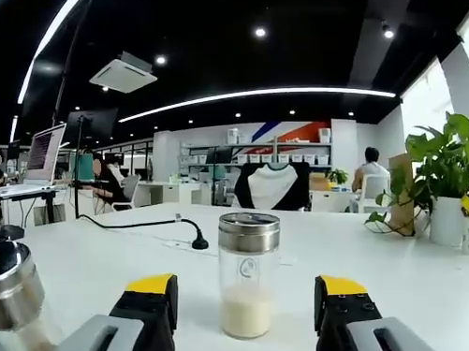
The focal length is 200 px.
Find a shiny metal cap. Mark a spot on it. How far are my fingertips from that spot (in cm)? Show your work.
Where the fingertips would meet: at (262, 269), depth ~ 12.8 cm
Shiny metal cap: at (244, 231), depth ~ 15.0 cm
Forward = object depth - fingertip depth = 15.0 - 12.8 = 2.2 cm
Right of the fingertips ~ -1.3 cm
Down from the fingertips ~ -2.2 cm
Total distance = sqrt(forward**2 + right**2 + down**2) = sqrt(2.2**2 + (-1.3)**2 + (-2.2)**2) = 3.4 cm
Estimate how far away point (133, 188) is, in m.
2.176
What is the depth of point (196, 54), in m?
2.622
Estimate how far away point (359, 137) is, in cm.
434.4
